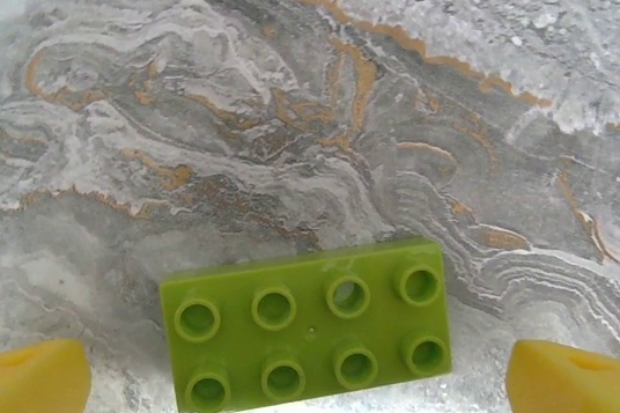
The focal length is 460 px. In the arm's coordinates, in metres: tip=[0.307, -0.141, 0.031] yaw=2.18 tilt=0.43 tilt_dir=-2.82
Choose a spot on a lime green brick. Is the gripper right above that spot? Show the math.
Lime green brick: at (263, 333)
Spot straight below the gripper: (293, 357)
Gap right in the image ~ -0.007 m
Gap up in the image ~ 0.006 m
Image right, in the arm's axes = (cos(yaw), sin(yaw)) = (cos(2.18), sin(2.18)) = (-0.572, 0.820)
Image up, in the arm's axes = (-sin(yaw), cos(yaw)) = (-0.820, -0.572)
Move = gap right * image right + gap up * image up = -0.007 * (-0.572, 0.820) + 0.006 * (-0.820, -0.572) = (-0.001, -0.009) m
New position = tip + move = (0.307, -0.141) + (-0.001, -0.009) = (0.306, -0.150) m
Distance to move = sqrt((-0.001)**2 + (-0.009)**2) = 0.009 m
Lined up (within 0.02 m)? 0.009 < 0.02, so yes
